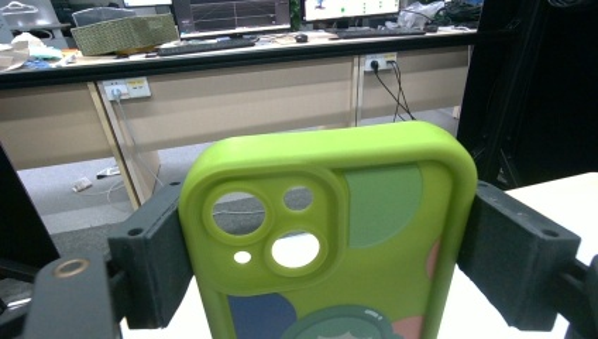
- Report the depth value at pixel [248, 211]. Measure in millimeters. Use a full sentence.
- The range from the camera to pixel [248, 211] is 1594 millimeters.
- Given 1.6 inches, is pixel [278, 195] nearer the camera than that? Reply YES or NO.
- NO
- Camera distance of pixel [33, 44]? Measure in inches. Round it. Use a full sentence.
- Measured from the camera, pixel [33, 44] is 60 inches away.
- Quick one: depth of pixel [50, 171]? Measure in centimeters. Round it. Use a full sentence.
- Pixel [50, 171] is at a depth of 205 centimeters.
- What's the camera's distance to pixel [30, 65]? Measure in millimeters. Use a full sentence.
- The depth of pixel [30, 65] is 1223 millimeters.
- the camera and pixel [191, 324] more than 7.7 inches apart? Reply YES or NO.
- YES
